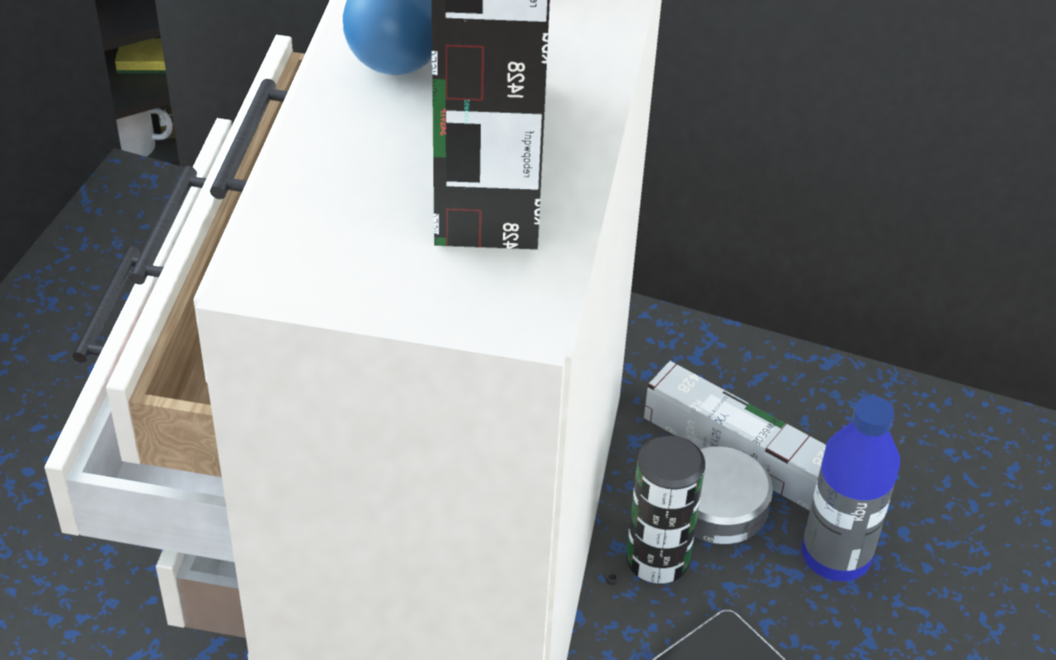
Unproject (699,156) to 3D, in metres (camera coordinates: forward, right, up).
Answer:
(1.712, 0.169, 0.172)

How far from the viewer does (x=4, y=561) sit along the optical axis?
1.425 m

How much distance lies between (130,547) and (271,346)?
0.523m

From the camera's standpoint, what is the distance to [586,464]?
4.077 ft

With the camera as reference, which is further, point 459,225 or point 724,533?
point 724,533

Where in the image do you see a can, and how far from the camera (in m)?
[732, 497], 1.452 m

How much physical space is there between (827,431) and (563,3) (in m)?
0.543

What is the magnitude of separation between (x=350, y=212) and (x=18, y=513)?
0.584 metres

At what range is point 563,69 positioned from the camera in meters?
1.131

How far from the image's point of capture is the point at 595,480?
1385 millimetres

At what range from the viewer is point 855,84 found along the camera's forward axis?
62.55 inches

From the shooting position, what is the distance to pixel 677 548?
1.394 m

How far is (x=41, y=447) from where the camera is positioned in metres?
1.510

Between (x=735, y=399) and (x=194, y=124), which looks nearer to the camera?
(x=735, y=399)

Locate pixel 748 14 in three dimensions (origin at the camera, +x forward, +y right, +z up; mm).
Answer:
(1578, 201, 287)

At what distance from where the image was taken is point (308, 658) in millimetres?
1210

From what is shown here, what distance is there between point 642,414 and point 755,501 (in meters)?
0.155

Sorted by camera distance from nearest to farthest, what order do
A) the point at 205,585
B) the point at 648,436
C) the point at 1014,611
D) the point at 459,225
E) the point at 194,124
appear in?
the point at 459,225 → the point at 205,585 → the point at 1014,611 → the point at 648,436 → the point at 194,124
